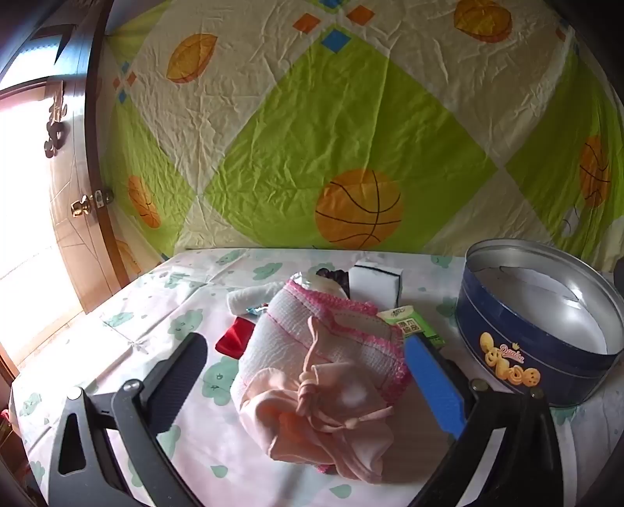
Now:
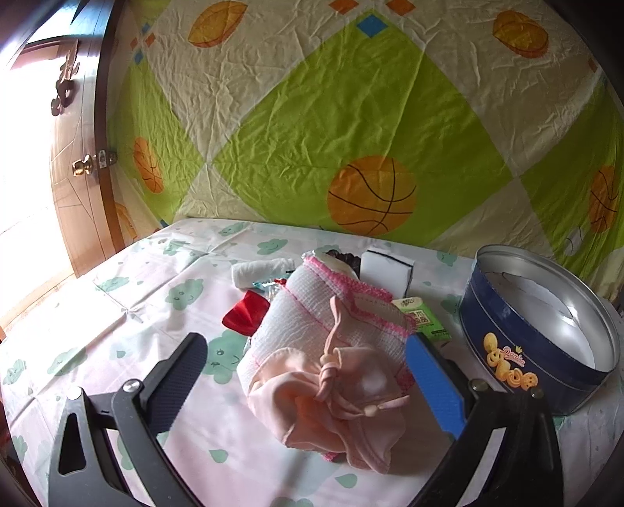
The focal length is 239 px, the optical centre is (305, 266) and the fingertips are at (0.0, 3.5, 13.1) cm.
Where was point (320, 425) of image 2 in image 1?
[305, 438]
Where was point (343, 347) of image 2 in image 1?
[322, 363]
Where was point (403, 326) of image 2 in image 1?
[386, 338]
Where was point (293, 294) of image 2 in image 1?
[273, 318]
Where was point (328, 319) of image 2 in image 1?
[308, 338]
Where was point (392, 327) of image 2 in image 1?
[374, 339]
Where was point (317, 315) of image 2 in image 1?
[296, 335]
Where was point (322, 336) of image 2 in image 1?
[302, 354]
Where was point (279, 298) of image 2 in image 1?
[261, 323]
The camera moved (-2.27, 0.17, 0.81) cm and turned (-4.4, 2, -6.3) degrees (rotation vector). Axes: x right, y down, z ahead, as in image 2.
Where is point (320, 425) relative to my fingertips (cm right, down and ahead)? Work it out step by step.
Same point in image 1: (305, 438)
Lens distortion: too large to triangulate
Depth by eye ≈ 10.4 cm
Right of the camera ≈ 0.8 cm
Down from the camera ≈ 8.2 cm
Offset = (right, down, depth) - fingertips = (0.8, 8.2, 10.4) - (0.0, 3.5, 13.1) = (0.8, 4.7, -2.7) cm
Is that point where the fingertips would close? no
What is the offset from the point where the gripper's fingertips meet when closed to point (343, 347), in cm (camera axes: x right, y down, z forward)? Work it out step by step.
Same point in image 1: (322, 363)
Lens distortion: small
Corrected for the turn = (322, 363) rotated by (4.4, -2, 6.3) degrees = (304, 343)
Shift in x = 304 - 343 = -39 px
Pixels from centre = 304 - 305 = -1 px
Depth = (focal length * move right - pixels from centre * move ahead) / shift = (239 * (-2.27) - (-1) * 0.81) / (-39) = (-542.53 - (-0.81)) / (-39) = -541.72 / (-39) = 13.9 cm
Right of the camera ≈ 2.4 cm
Down from the camera ≈ 4.9 cm
Offset = (right, down, depth) - fingertips = (2.4, 4.9, 13.9) - (0.0, 3.5, 13.1) = (2.4, 1.4, 0.8) cm
Is that point where the fingertips would close? maybe
